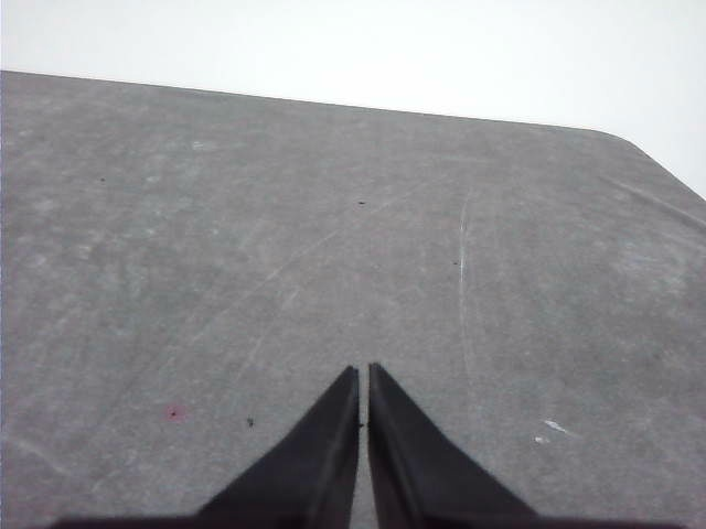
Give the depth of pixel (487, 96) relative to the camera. 27.1in
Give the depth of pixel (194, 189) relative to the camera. 17.3in
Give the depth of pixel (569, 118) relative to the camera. 27.8in
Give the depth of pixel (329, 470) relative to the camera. 3.0in
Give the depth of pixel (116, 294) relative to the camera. 12.2in
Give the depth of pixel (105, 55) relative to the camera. 25.8in
